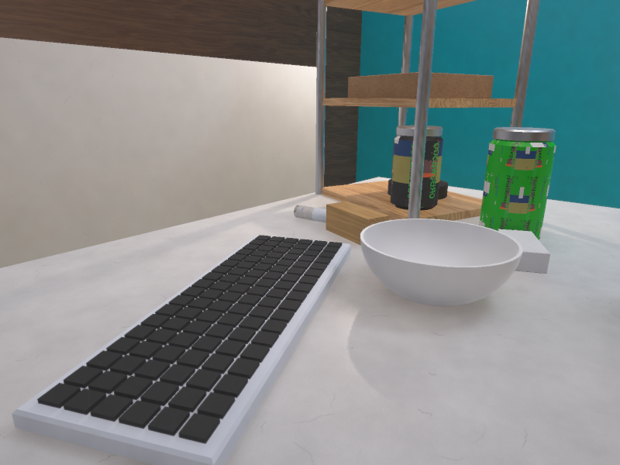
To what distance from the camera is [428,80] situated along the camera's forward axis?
1.937 feet

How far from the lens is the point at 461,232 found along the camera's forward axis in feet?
1.574

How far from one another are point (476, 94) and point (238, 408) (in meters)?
0.650

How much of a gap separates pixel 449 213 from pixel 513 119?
0.628 ft

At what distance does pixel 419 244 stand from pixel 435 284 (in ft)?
0.444

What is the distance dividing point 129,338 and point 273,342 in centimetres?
10.9

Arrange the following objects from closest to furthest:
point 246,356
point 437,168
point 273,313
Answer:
point 246,356 < point 273,313 < point 437,168

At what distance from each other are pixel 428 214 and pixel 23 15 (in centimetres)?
241.6

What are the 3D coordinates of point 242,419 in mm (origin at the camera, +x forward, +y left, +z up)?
(247, 39, -108)

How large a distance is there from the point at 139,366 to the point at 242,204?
0.768 metres

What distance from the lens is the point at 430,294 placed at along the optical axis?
0.373 meters

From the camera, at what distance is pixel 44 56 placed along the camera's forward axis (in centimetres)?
66.5

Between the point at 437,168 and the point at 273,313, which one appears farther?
the point at 437,168

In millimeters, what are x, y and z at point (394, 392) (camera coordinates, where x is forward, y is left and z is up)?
(287, -57, -107)

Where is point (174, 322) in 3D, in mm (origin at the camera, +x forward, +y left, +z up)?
(342, 108, -71)

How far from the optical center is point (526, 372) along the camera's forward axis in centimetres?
30.9

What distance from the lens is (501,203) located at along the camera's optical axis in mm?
572

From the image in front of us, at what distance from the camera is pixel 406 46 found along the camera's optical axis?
901 mm

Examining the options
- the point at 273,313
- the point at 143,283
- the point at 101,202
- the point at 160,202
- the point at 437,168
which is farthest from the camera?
the point at 160,202

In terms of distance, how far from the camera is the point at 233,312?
0.359 meters

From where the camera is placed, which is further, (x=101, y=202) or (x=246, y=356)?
(x=101, y=202)

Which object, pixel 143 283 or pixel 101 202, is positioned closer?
pixel 143 283

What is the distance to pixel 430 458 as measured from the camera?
9.22 inches
